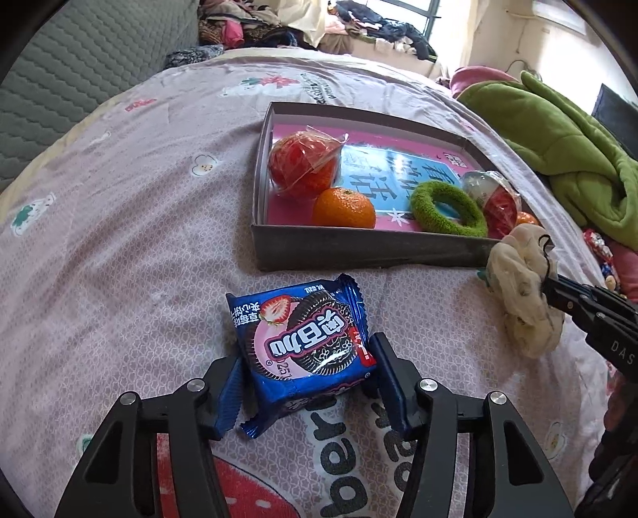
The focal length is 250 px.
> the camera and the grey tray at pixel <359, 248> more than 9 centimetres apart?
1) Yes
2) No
1)
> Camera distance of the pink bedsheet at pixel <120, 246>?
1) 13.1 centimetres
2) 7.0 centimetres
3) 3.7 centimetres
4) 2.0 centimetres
1)
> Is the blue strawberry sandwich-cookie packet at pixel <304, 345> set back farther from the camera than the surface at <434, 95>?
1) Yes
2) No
2)
